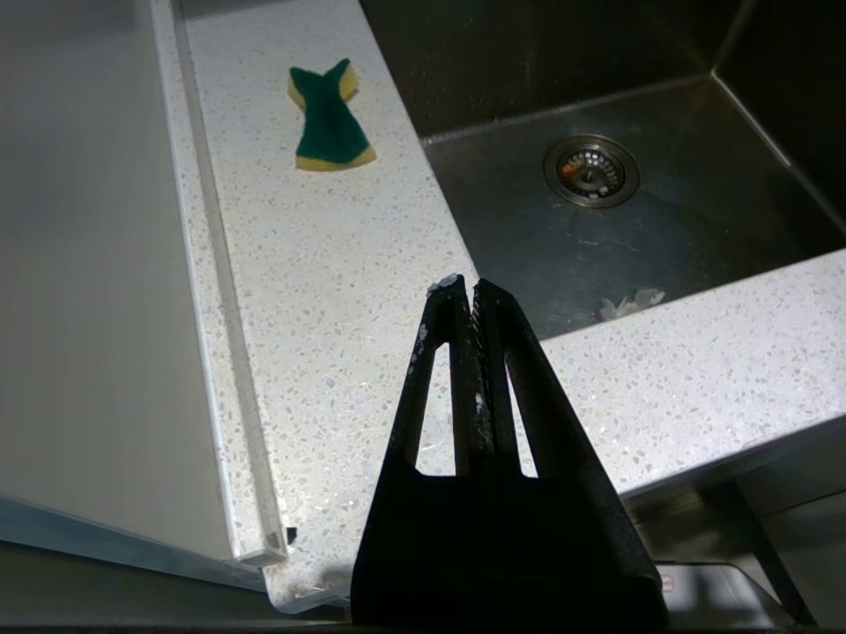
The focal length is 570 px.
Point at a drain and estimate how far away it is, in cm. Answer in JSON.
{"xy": [590, 165], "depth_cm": 69.9}
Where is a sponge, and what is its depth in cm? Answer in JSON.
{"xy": [336, 148], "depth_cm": 41.6}
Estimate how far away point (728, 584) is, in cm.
81.2
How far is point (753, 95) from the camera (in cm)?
71.4
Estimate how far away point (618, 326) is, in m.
0.359
